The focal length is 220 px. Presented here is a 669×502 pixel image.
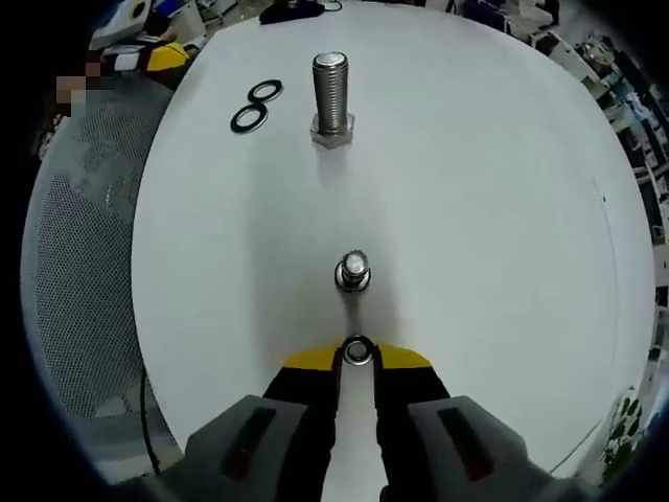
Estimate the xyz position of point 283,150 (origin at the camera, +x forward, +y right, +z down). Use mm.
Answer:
(145, -47, -73)

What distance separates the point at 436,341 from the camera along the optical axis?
0.397 feet

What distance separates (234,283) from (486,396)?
0.647 ft

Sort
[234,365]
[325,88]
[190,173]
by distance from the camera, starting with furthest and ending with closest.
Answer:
[190,173] → [234,365] → [325,88]

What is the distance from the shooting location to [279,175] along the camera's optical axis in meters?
0.14

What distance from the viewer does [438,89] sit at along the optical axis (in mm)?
160

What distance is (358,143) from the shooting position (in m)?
0.14

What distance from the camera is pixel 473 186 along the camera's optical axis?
0.458ft

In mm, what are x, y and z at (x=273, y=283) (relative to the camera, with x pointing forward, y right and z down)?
(128, -45, 21)

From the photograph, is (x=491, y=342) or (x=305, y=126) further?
(x=305, y=126)

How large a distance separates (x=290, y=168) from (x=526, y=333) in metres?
0.22

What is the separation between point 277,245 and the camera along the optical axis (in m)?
0.13

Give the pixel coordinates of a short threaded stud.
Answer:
(352,272)

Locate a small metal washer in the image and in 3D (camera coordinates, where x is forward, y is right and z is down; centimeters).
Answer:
(358, 350), at (12.0, 0.6, 6.0)

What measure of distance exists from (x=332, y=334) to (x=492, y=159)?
18.3 centimetres

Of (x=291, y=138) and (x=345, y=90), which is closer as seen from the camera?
(x=345, y=90)

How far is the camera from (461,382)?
11.5cm

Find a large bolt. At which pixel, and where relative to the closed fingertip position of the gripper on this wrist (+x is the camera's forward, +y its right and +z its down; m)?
(331, 97), offset (-0.023, -0.020, -0.142)

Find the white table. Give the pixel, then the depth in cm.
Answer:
(491,208), 13.7 cm

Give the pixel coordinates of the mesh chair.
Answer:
(78, 263)

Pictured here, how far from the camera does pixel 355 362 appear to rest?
118 millimetres

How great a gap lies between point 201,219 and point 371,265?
0.416 ft
